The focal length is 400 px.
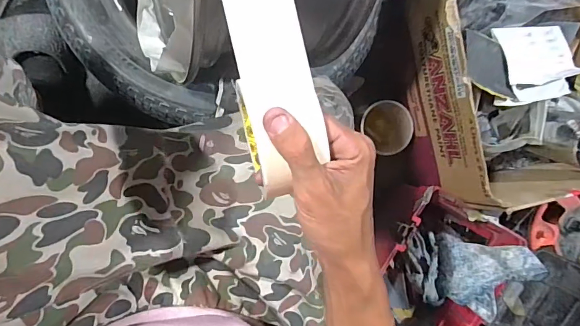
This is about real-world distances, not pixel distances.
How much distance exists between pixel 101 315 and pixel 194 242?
108mm

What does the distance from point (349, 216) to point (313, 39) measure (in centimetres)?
26.5

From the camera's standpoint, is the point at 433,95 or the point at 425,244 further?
the point at 425,244

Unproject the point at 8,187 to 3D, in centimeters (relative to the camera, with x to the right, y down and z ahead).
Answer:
(-21.5, 1.8, 30.1)

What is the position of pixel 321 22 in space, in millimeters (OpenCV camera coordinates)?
(35, -159, 452)

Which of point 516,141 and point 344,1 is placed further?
point 516,141

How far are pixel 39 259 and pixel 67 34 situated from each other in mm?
370

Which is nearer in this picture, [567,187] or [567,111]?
[567,187]

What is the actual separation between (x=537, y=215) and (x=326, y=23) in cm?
58.0

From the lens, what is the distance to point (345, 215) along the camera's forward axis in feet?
0.922

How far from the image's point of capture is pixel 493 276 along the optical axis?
2.180ft

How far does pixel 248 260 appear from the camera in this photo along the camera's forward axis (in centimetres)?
47.6

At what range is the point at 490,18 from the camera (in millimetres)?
582

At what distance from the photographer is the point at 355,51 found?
61.9 cm

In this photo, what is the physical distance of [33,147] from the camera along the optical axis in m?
0.318

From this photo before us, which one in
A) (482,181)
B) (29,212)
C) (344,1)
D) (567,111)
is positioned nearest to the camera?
(29,212)

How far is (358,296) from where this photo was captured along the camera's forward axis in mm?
306

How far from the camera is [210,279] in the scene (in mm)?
465

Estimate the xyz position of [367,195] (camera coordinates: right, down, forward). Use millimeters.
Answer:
(55, 23, 290)

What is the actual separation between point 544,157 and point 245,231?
1.874 ft

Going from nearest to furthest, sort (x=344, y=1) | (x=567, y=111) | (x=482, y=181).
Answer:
1. (x=344, y=1)
2. (x=482, y=181)
3. (x=567, y=111)

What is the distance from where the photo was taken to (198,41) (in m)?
0.377

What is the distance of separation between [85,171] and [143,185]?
68mm
